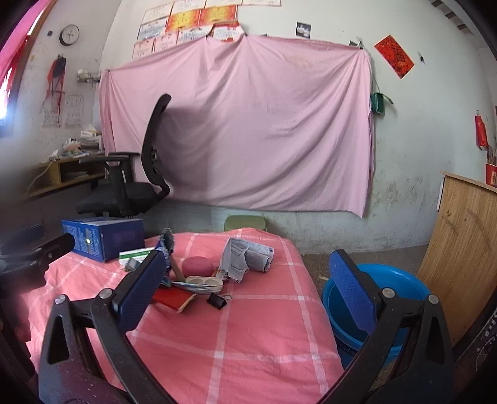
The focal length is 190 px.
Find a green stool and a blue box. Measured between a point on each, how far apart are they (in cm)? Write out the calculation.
Green stool: at (233, 222), depth ≈ 104.6 cm
Blue box: at (101, 239), depth ≈ 27.3 cm
Difference across the image ≈ 21.0 cm
Depth difference = 104.6 − 27.3 = 77.3 cm
Distance = √(difference across the image² + depth difference²) = √(21.0² + 77.3²) = 80.1 cm
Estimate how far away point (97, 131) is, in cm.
107.0
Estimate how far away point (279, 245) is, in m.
0.40
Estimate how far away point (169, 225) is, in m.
1.27
